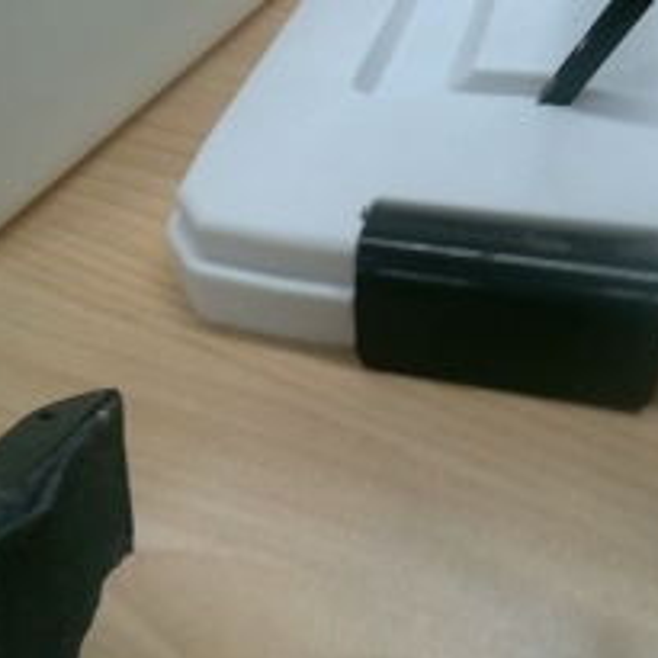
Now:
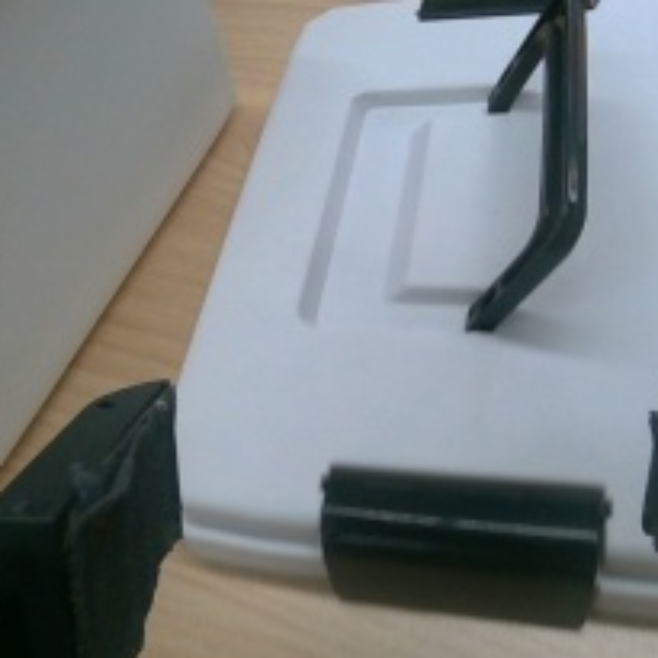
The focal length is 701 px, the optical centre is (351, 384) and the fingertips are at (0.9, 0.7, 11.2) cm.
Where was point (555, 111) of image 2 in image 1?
out of view
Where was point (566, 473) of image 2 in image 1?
[642, 220]
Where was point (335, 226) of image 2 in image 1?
[403, 22]
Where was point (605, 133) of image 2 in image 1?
out of view
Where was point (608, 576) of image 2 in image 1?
out of view
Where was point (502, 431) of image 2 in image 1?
[571, 184]
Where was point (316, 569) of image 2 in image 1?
[339, 322]
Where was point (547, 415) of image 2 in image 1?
[624, 174]
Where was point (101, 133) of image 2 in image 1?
out of view
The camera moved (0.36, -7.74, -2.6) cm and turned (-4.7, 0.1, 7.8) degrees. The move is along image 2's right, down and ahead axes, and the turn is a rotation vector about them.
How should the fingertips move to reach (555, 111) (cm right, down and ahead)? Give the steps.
Same point in image 1: out of view, so can't triangulate
Depth ≈ 18.6 cm
Right of the camera = (x - centre x) · depth / focal length = (555 - 351) · 18.6 / 701 = 5.4 cm
Down from the camera = (y - centre y) · depth / focal length = (111 - 384) · 18.6 / 701 = -7.2 cm
Offset = (right, down, depth) - fingertips = (5.4, -7.2, 18.6) - (0.9, 0.7, 11.2) = (4.5, -7.9, 7.4) cm
Between the fingers? no
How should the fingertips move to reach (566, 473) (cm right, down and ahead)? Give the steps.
Same point in image 1: (642, 220)
Lens distortion: small
Corrected for the turn = (642, 220) rotated by (4.7, -0.1, -7.8) degrees = (618, 119)
Disparity in y = 119 - 473 = -354 px
Pixels from centre = 119 - 384 = -265 px
Depth = (focal length · move down - pixels from centre · move ahead) / disparity = (701 · (-7.74) - (-265) · (-2.6)) / (-354) = (-5425.74 - 689) / (-354) = -6114.74 / (-354) = 17.3 cm
Right of the camera = (x - centre x) · depth / focal length = (566 - 351) · 17.3 / 701 = 5.3 cm
Down from the camera = (y - centre y) · depth / focal length = (473 - 384) · 17.3 / 701 = 2.2 cm
Offset = (right, down, depth) - fingertips = (5.3, 2.2, 17.3) - (0.9, 0.7, 11.2) = (4.4, 1.5, 6.1) cm
Between the fingers? no
